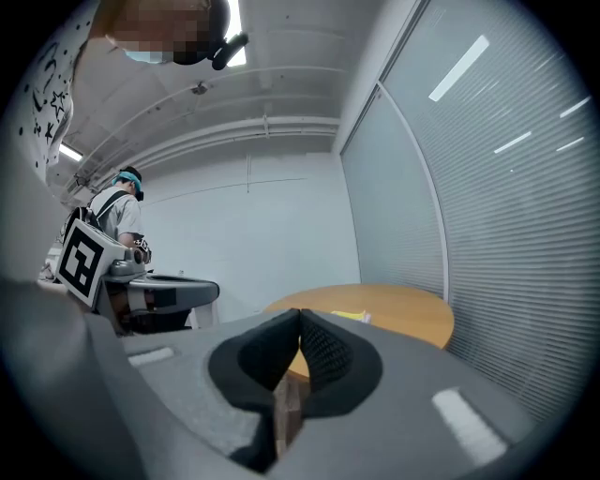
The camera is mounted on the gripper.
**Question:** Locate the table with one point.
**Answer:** (402, 314)

